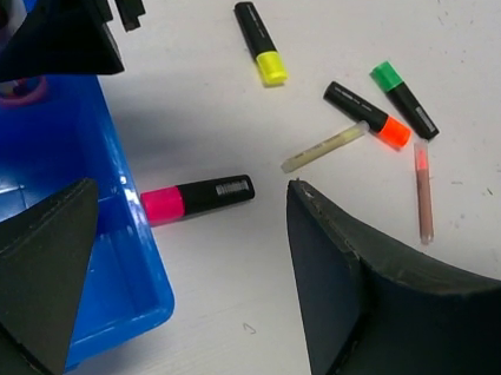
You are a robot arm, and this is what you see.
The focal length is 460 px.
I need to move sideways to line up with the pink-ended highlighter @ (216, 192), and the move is 13 mm to the right.
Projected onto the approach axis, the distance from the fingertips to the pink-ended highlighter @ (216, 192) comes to 139 mm.
